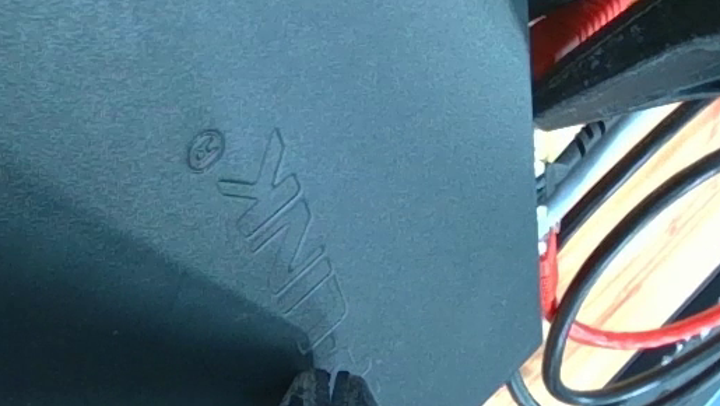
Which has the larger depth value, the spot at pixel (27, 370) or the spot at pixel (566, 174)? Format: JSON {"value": "spot at pixel (566, 174)"}
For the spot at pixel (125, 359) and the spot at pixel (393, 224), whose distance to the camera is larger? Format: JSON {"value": "spot at pixel (393, 224)"}
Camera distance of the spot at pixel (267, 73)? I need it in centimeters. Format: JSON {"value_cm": 10.7}
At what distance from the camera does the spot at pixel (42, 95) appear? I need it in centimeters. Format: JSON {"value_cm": 8.8}
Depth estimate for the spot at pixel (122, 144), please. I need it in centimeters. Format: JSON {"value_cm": 9.8}
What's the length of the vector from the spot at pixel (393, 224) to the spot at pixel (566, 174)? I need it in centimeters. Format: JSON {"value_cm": 7.9}
